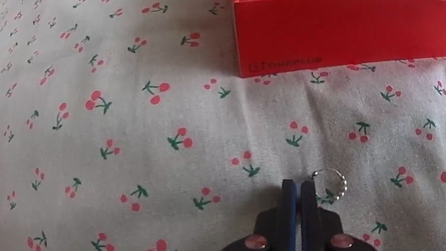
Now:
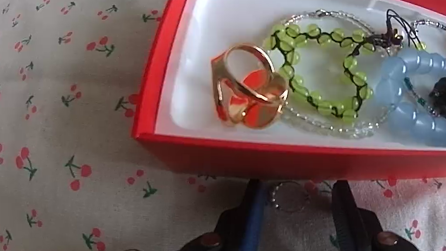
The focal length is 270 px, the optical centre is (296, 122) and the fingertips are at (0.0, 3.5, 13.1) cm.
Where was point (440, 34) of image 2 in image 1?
out of view
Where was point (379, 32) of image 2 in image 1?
out of view
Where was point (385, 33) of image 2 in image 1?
out of view
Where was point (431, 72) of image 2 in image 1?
out of view
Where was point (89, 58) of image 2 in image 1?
[147, 17]
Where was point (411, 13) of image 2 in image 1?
out of view
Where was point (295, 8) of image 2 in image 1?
out of view
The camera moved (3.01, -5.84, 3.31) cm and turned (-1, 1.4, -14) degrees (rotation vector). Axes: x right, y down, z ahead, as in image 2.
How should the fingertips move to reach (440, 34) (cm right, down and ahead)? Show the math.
In image 1: out of view, so can't triangulate
Estimated depth ≈ 13.2 cm
Right of the camera ≈ 8.2 cm
Down from the camera ≈ -5.0 cm
Offset = (right, down, depth) - fingertips = (8.2, -5.0, 13.2) - (0.0, 3.5, 13.1) = (8.2, -8.5, 0.1) cm
If I closed now, would that point be between the fingertips? no
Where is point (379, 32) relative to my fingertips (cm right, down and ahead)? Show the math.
In image 1: out of view, so can't triangulate
Estimated depth ≈ 11.9 cm
Right of the camera ≈ 4.0 cm
Down from the camera ≈ -4.3 cm
Offset = (right, down, depth) - fingertips = (4.0, -4.3, 11.9) - (0.0, 3.5, 13.1) = (4.0, -7.8, -1.2) cm
If I closed now, would that point be between the fingertips? no
